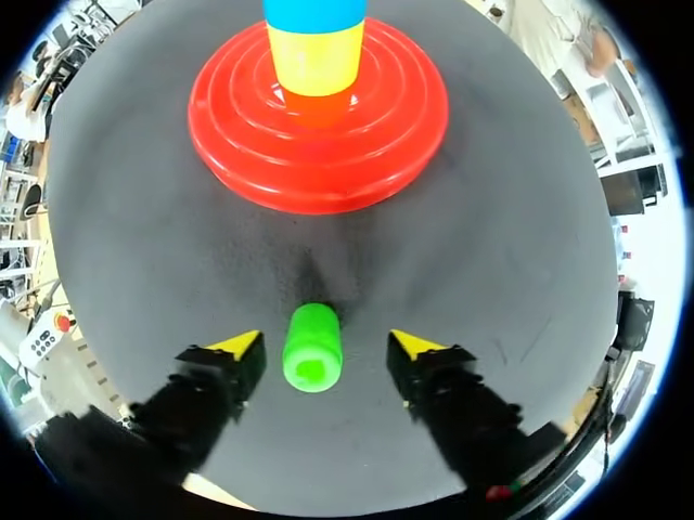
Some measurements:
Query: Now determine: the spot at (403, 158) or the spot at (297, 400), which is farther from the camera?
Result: the spot at (297, 400)
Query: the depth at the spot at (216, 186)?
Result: 12.6 centimetres
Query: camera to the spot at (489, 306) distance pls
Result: 13.6 centimetres
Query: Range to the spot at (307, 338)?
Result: 8.5 centimetres
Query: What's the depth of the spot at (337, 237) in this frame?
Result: 13.0 centimetres
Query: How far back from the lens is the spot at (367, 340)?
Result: 13.2 centimetres
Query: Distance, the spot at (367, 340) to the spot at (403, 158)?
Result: 10.7 centimetres
